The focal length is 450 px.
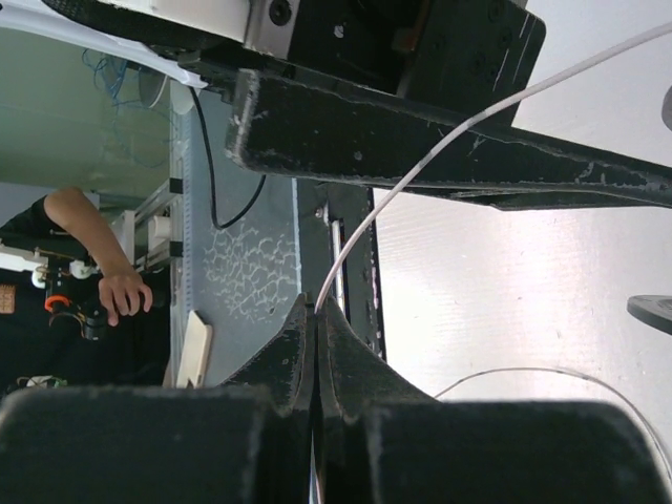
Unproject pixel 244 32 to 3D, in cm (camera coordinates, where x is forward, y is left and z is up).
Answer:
(11.2, 2.3, 5.5)

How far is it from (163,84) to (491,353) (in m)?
0.70

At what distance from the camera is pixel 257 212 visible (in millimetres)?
611

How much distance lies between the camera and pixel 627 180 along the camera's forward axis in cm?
9.9

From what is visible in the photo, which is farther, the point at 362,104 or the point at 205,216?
the point at 205,216

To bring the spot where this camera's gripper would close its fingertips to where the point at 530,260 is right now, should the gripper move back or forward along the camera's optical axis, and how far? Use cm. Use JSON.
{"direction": "forward", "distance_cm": 16.2}

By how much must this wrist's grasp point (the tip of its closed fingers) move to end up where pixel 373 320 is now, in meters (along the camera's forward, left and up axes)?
(0.279, -0.041, -0.048)

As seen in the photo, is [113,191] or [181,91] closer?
[181,91]

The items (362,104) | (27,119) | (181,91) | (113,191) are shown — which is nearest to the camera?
(362,104)

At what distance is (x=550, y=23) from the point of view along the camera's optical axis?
0.31 m

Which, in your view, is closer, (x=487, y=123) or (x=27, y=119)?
(x=487, y=123)

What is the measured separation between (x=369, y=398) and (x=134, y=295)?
2.963 ft

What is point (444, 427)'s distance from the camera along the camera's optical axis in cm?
3.2

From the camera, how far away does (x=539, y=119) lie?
0.31 metres

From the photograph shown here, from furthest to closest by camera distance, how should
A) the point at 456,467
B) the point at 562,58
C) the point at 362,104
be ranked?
the point at 562,58, the point at 362,104, the point at 456,467

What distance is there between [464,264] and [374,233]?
0.11 meters

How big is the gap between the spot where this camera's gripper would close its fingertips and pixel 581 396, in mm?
217

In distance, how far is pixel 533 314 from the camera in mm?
307

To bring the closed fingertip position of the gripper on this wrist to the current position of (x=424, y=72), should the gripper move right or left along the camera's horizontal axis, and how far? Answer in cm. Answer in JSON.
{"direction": "right", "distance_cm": 3.1}

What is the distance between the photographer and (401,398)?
0.07m

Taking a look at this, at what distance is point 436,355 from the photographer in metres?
0.37

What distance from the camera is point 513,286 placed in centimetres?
31.9

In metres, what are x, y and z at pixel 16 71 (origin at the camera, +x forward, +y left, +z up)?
(1.533, 1.119, 0.631)

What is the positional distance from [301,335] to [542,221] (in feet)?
0.83

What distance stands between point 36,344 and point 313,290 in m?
0.83

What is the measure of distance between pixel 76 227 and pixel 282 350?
3.306 feet

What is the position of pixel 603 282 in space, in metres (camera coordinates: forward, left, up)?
(0.275, -0.160, -0.019)
